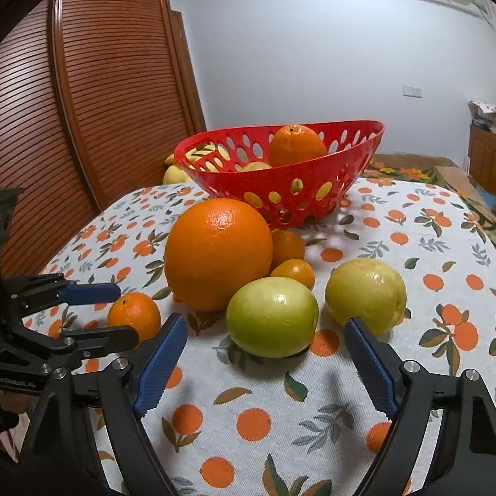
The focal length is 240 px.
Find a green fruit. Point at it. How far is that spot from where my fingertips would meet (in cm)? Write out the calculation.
Where the fingertips would meet: at (267, 317), depth: about 12.9 cm
Green fruit: at (272, 318), depth: about 12.1 cm
Ahead = object depth - fingertip depth = 12.1 - 12.9 = -0.8 cm
Right of the fingertips: about 0.3 cm
Down from the fingertips: about -0.2 cm
Total distance = sqrt(ahead^2 + right^2 + down^2) = sqrt((-0.8)^2 + 0.3^2 + (-0.2)^2) = 0.9 cm
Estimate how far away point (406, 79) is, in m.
1.27
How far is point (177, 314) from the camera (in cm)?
11.1
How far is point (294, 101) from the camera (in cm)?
175.7
